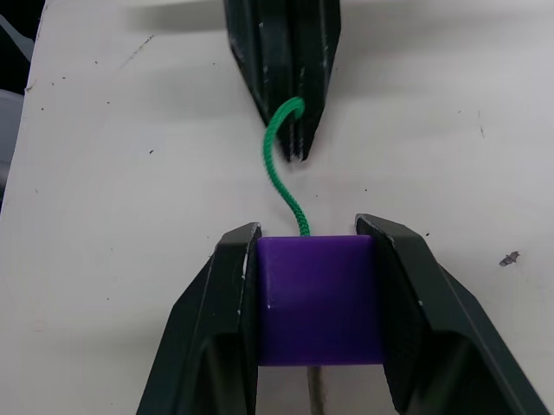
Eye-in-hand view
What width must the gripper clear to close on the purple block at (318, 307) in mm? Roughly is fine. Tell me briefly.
26 mm, roughly.
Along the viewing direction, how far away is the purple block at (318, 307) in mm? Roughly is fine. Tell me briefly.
Looks like 76 mm.
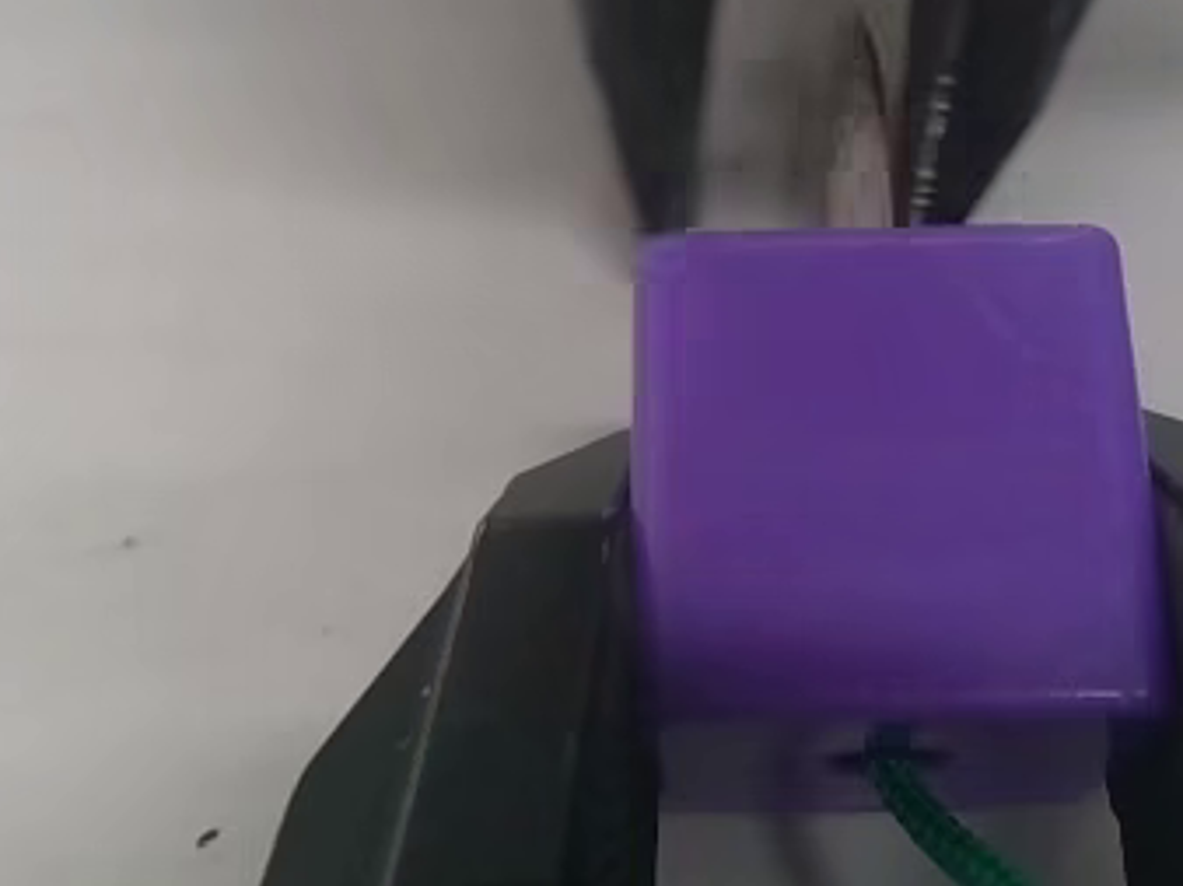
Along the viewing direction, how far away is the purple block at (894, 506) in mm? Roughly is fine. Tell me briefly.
Looks like 76 mm.
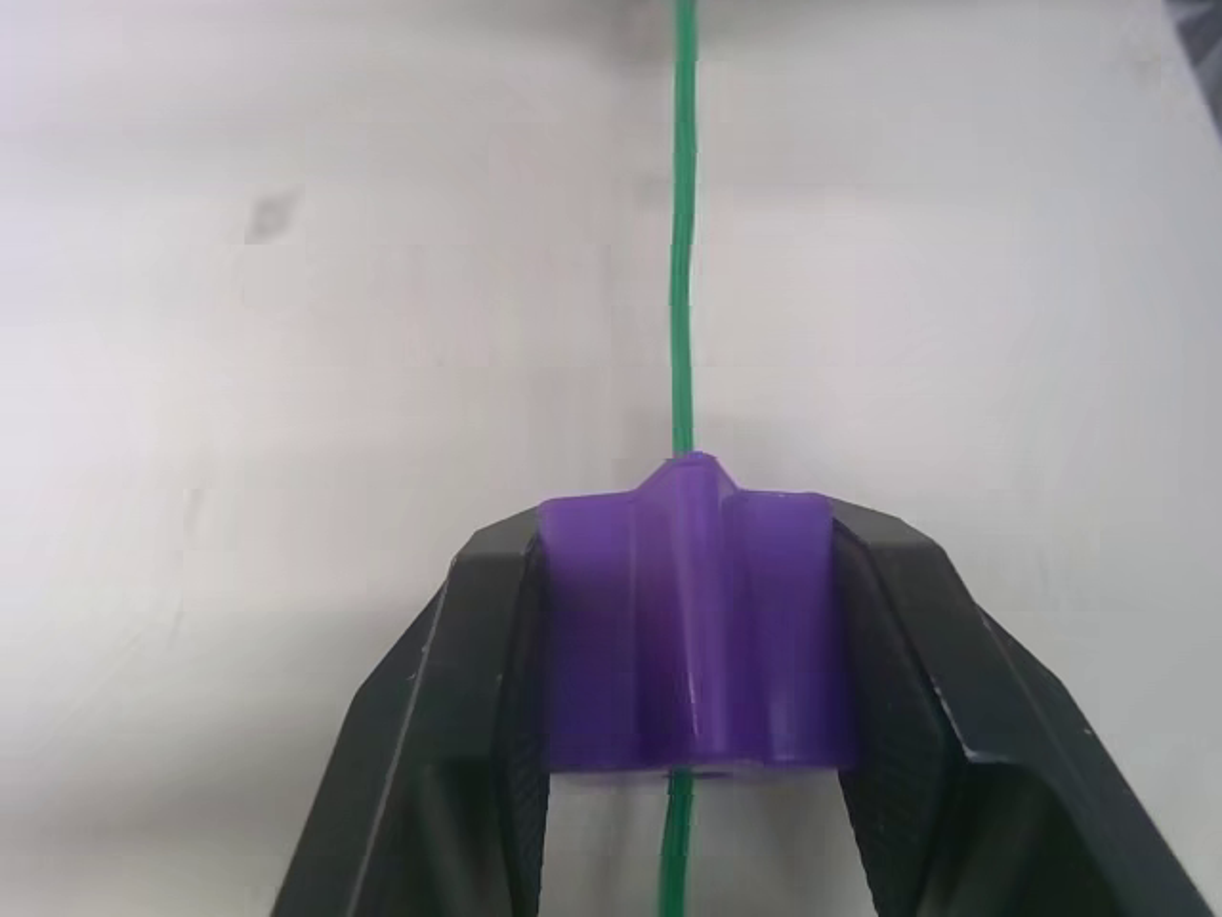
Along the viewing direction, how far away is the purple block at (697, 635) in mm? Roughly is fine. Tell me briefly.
Looks like 71 mm.
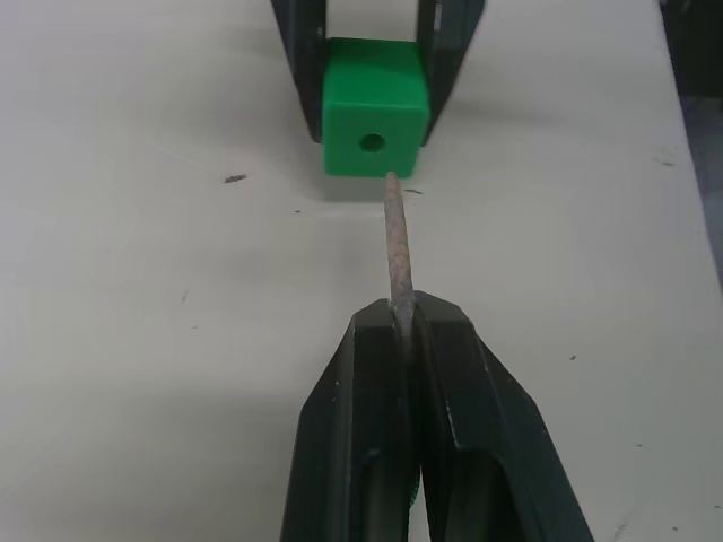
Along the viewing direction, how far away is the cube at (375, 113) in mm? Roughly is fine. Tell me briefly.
Looks like 118 mm.
